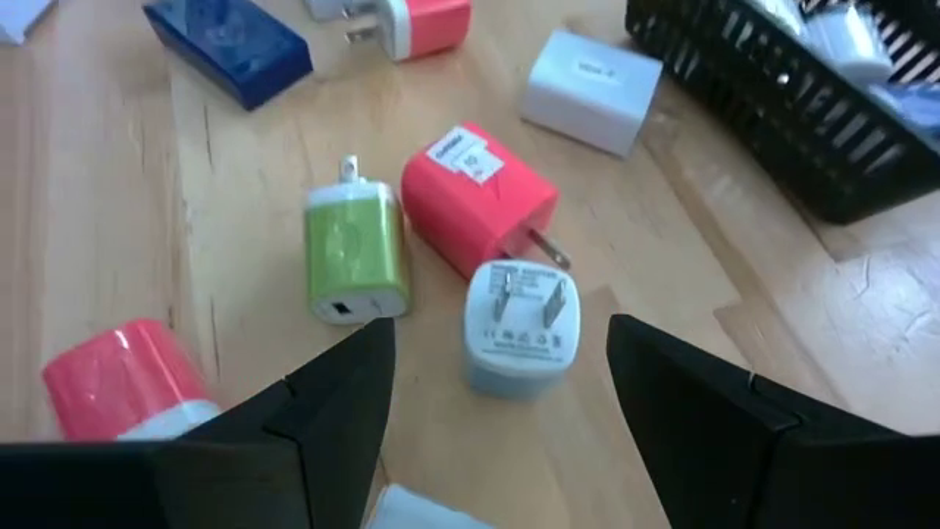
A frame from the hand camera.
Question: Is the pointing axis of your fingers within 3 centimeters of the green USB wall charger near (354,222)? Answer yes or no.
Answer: No.

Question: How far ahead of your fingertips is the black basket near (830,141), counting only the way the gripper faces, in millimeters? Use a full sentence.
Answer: To be level with the black basket near (830,141), the gripper must still advance 76 millimeters.

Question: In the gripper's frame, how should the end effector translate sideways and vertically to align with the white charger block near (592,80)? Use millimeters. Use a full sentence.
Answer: In the tool frame, pointing the fingers straight at the white charger block near (592,80) calls for a shift of 36 millimeters to the right and 58 millimeters up.

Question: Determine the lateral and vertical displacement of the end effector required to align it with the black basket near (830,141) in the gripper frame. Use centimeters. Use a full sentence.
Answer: To center the black basket near (830,141) on the tool axis, the gripper moves 11.7 centimeters to the right and 3.8 centimeters up.

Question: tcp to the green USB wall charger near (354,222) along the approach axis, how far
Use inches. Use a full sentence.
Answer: Projected onto the approach axis, the distance from the fingertips to the green USB wall charger near (354,222) comes to 1.5 inches.

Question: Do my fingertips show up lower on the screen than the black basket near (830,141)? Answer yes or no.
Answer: Yes.

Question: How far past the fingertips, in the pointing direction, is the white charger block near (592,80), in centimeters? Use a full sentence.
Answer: Ignoring sideways offset, the white charger block near (592,80) is ahead of the fingertips along the approach axis by 9.8 centimeters.

